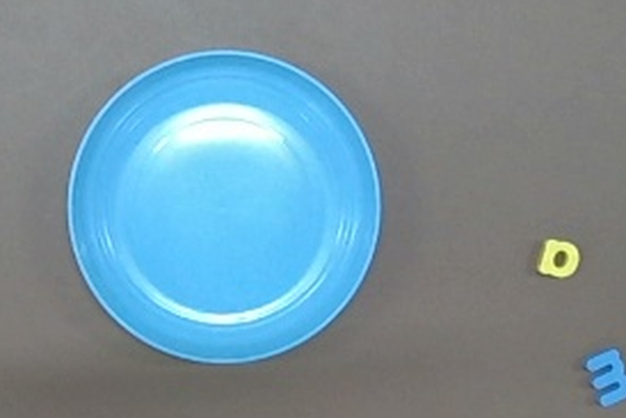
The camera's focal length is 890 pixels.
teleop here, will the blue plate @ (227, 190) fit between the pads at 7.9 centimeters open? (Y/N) N
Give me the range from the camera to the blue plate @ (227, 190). 22.6 inches
